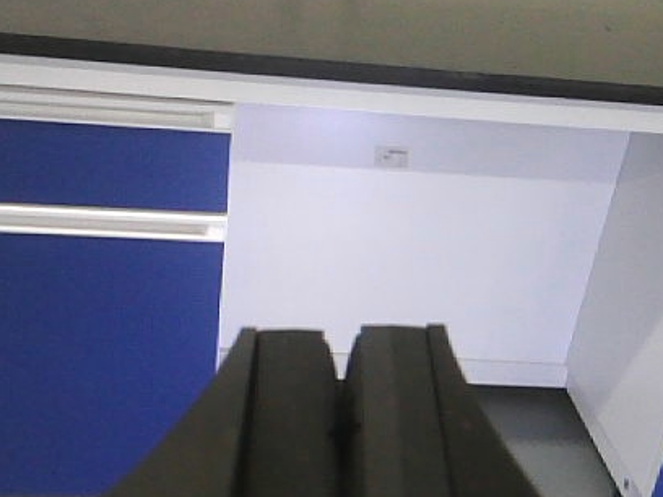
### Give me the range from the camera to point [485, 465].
approximately 86 mm

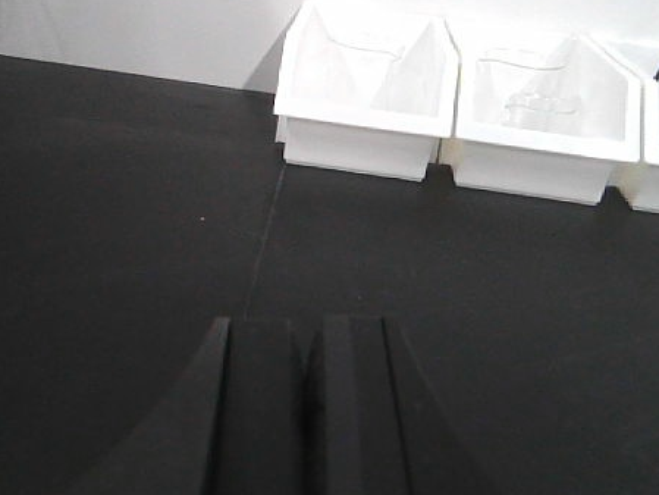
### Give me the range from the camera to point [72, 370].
approximately 376 mm

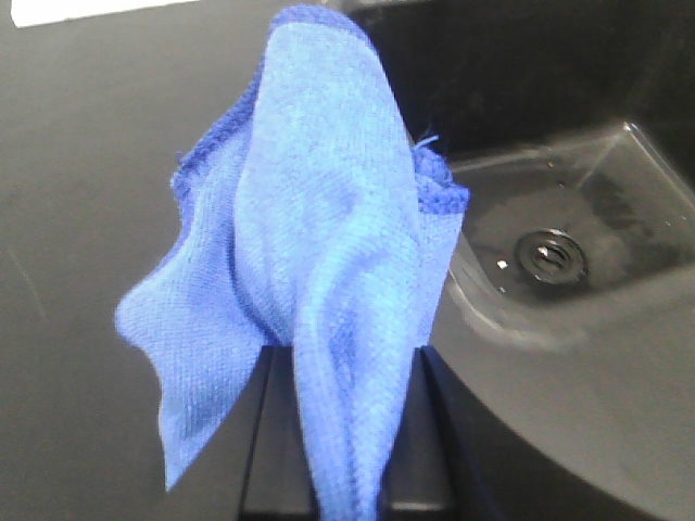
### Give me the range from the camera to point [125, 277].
approximately 347 mm

